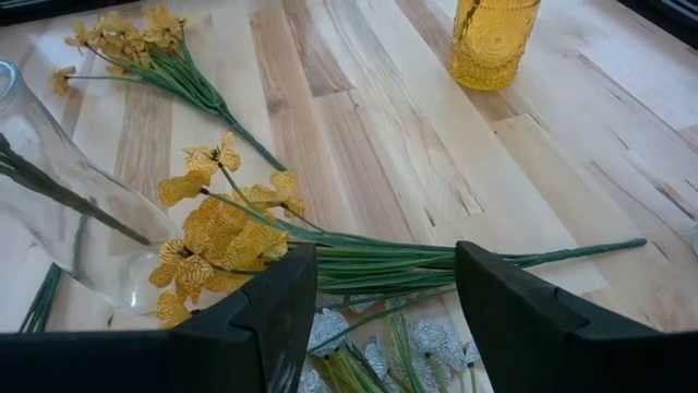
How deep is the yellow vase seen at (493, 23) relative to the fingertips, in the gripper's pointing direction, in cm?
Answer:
Around 22.2cm to go.
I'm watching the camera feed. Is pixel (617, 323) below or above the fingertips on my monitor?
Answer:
In the photo, pixel (617, 323) is below the fingertips.
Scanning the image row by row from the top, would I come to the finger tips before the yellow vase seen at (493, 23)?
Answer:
No.
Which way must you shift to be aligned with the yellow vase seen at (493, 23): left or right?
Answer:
From what I can see, right.
